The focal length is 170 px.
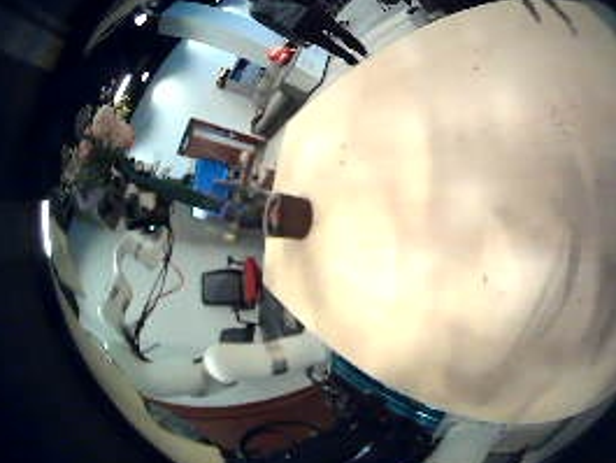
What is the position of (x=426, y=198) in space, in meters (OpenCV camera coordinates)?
(0.161, -0.041, 0.199)

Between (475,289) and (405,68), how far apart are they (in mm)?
416

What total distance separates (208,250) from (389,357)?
2835 millimetres

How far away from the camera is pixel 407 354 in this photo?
21.1 centimetres

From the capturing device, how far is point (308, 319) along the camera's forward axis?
1.512ft

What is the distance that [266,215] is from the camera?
41.3 cm

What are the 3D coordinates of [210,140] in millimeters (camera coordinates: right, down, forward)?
(-2326, -1888, 3493)

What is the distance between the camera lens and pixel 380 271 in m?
0.268

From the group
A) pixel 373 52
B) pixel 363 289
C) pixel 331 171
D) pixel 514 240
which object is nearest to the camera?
pixel 514 240

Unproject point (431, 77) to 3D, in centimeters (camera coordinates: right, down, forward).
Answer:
(19.5, -26.3, 17.2)

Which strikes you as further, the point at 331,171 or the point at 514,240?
the point at 331,171

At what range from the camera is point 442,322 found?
0.172 meters

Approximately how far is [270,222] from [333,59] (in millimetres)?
3038

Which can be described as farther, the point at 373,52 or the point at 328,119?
the point at 373,52

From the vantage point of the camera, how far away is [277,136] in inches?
129.67

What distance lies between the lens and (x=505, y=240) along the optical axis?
0.362ft

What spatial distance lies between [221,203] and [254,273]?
5.669 ft

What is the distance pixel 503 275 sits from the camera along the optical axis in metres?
0.111

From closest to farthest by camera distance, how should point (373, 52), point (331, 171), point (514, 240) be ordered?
point (514, 240) < point (331, 171) < point (373, 52)

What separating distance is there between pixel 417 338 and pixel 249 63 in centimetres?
490.8

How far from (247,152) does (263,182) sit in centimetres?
113.8

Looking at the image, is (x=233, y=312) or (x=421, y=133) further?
(x=233, y=312)

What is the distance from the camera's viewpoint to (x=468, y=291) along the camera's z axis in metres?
0.147
